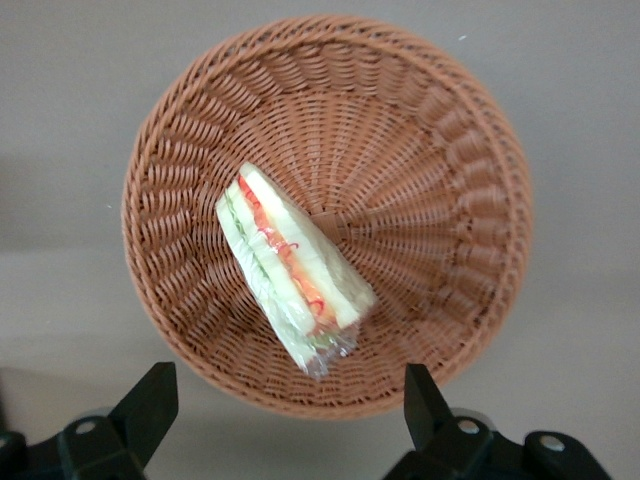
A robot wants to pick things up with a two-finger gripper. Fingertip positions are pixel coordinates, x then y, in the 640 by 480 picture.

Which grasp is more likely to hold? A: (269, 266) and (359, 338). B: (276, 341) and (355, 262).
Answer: B

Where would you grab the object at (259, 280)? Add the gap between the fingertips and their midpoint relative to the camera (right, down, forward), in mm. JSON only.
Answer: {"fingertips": [[269, 342], [354, 252]], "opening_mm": 80, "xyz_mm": [-8, 33, 240]}

